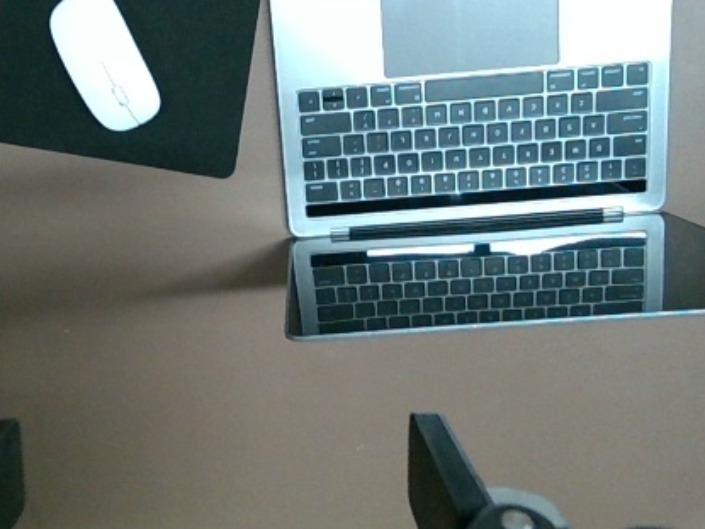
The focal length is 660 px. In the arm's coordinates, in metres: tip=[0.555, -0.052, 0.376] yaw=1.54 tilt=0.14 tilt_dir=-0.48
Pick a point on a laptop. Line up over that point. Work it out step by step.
Laptop: at (471, 102)
Going straight down, the gripper lands at: (275, 160)
Gap right in the image ≈ 0.155 m
Gap up in the image ≈ 0.046 m
Image right, in the arm's axes = (cos(yaw), sin(yaw)) = (cos(1.54), sin(1.54)) = (0.031, 1.000)
Image up, in the arm's axes = (-sin(yaw), cos(yaw)) = (-1.000, 0.031)
Move = gap right · image right + gap up · image up = 0.155 · (0.031, 1.000) + 0.046 · (-1.000, 0.031) = (-0.041, 0.156) m
Target = tip + move = (0.555, -0.052) + (-0.041, 0.156) = (0.514, 0.104) m
Length of the move = √((-0.041)² + 0.156²) = 0.161 m
Lined up before the move (within 0.02 m)? 0.161 ≥ 0.02, so no
